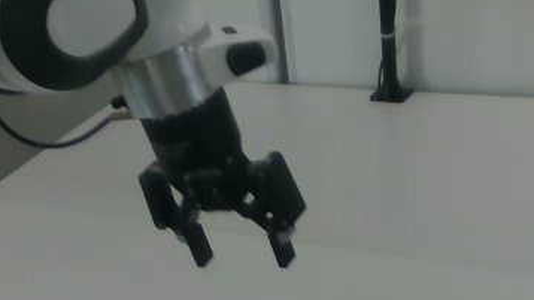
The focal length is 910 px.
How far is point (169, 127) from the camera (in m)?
0.724
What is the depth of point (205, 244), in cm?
85.1
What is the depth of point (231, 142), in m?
0.748
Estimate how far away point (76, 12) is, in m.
0.612
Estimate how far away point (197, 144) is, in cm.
73.1
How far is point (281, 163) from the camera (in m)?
0.752
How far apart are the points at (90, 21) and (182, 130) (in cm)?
13.1
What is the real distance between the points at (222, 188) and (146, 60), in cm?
13.1
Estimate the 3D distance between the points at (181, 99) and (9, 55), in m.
0.143
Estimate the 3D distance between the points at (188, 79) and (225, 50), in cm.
3.8
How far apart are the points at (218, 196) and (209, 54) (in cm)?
12.4
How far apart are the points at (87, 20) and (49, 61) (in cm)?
3.8
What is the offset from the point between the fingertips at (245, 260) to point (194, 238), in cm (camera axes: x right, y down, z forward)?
-4.7, -2.1, 0.6
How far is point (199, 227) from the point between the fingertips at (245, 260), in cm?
5.4
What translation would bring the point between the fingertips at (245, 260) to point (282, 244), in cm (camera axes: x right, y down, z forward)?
3.3, -1.3, -4.5
